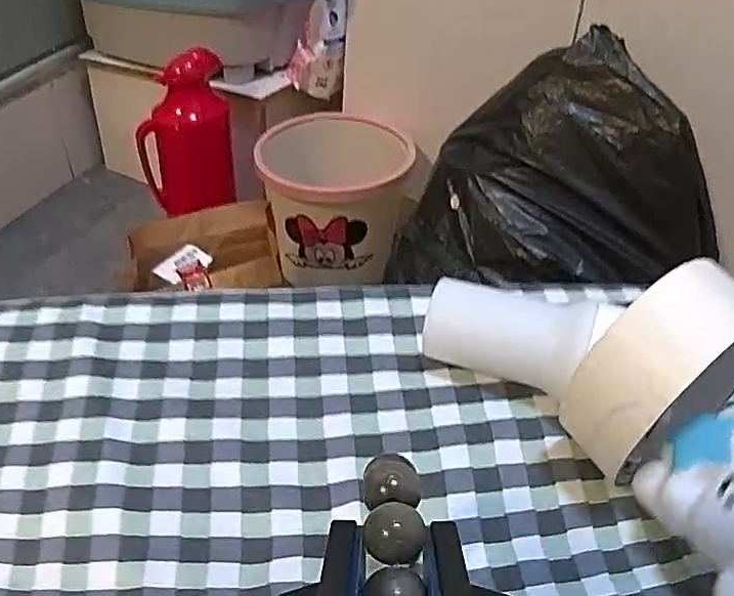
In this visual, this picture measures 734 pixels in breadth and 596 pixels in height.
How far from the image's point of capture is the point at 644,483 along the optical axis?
0.180 metres

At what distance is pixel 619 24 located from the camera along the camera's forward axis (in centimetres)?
68.9

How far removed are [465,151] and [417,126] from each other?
0.670 ft

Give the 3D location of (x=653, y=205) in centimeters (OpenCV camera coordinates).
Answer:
(32.4, -11.3, 66.6)

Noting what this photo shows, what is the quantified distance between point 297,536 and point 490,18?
77.0cm

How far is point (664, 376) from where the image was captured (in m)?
0.167

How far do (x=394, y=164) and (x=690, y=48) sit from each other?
467 mm

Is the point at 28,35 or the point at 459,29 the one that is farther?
the point at 28,35

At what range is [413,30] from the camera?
0.858 meters

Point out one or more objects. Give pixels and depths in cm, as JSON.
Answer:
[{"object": "white handheld fan", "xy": [608, 356], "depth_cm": 18.0}]

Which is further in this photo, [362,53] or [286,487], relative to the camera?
[362,53]

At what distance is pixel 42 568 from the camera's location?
0.564ft

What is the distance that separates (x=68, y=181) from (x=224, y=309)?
1.188 m

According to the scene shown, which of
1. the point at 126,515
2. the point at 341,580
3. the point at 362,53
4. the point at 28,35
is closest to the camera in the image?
the point at 341,580

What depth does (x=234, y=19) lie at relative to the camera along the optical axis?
894 millimetres

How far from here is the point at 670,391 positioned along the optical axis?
165mm

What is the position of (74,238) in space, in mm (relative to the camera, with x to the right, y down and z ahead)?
(-564, -129, 1129)

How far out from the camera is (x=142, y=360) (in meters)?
0.237
